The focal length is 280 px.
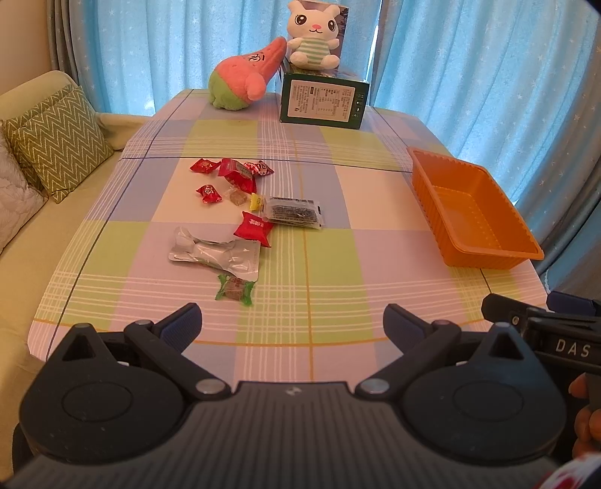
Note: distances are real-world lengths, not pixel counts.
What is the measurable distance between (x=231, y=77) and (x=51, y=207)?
85.9 cm

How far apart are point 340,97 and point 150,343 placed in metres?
0.660

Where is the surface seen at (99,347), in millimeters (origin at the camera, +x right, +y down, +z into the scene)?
(-59, 33, 66)

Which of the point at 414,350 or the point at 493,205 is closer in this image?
the point at 414,350

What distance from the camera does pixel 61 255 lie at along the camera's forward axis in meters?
0.673

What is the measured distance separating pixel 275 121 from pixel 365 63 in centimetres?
40.0

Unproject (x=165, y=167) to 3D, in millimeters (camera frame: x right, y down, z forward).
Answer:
(-231, -128, 465)

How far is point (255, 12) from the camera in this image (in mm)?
747

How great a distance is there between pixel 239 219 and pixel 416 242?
27.2 centimetres

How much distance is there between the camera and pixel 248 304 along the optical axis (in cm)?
30.7

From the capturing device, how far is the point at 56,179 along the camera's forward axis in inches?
31.24

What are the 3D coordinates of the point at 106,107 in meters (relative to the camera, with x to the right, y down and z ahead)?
(-0.967, -0.676, 1.112)

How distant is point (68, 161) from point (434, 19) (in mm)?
1436

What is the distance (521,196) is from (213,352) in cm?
137.0

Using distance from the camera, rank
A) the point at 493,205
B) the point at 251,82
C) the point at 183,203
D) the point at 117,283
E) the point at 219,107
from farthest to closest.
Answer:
the point at 219,107, the point at 251,82, the point at 493,205, the point at 183,203, the point at 117,283

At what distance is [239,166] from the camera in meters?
0.424

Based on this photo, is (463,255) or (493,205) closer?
(463,255)

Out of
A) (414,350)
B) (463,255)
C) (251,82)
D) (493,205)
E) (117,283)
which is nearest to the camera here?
(414,350)

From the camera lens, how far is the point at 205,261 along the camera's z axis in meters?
0.325

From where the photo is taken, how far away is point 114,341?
0.257ft

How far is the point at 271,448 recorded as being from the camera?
0.042 m

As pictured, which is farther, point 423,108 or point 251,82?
point 423,108

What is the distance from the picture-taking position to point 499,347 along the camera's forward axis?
69mm
